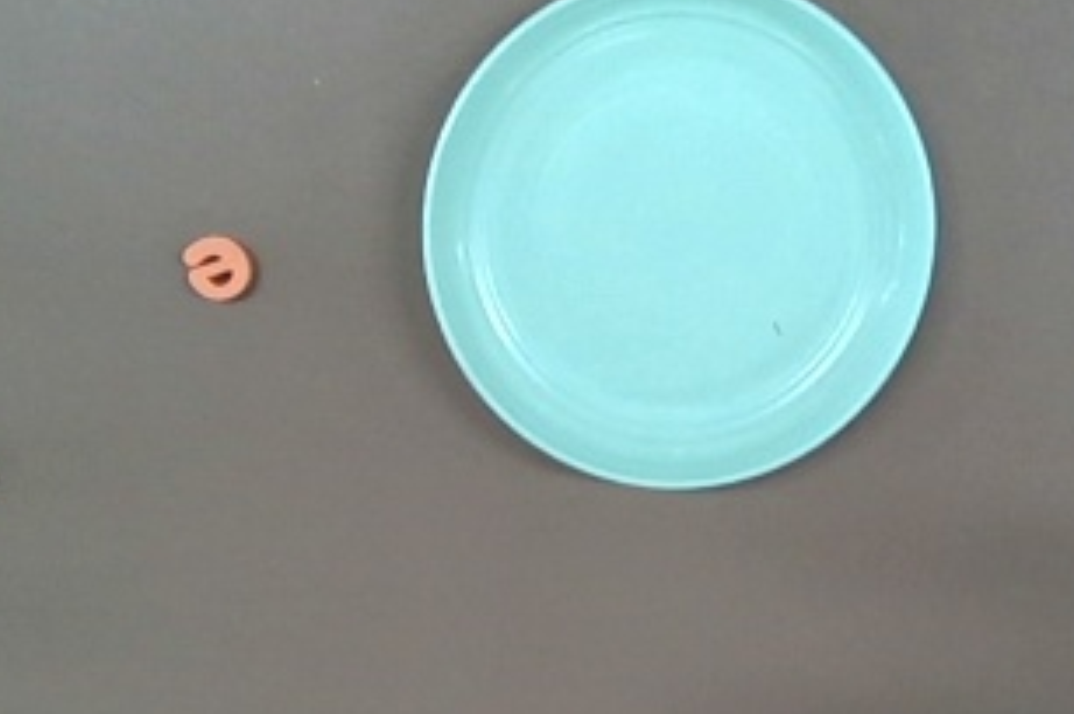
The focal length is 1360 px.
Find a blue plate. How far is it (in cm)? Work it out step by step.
Pixel: (680, 180)
Edges: (425, 229), (932, 229)
Apparent span = 932 − 425 = 507 px
Actual span ≈ 19.7 cm
Depth = focal length × actual span / apparent span = 1360 × 19.7 / 507 = 52.8 cm
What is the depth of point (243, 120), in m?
0.535
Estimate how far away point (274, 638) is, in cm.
58.9
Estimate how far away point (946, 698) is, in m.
0.598
